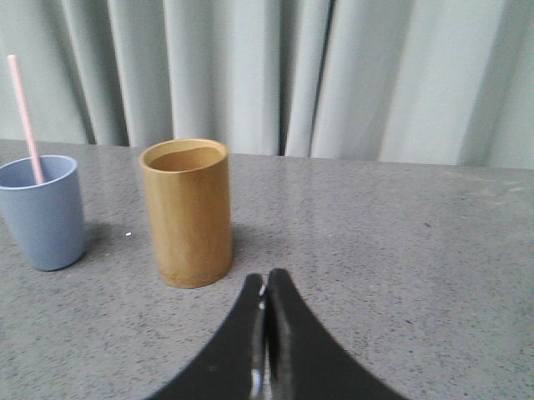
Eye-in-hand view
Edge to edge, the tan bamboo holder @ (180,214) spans 7.4 cm.
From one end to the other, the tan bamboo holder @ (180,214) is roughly 14.8 cm.
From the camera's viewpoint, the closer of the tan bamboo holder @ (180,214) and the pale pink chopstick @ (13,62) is the tan bamboo holder.
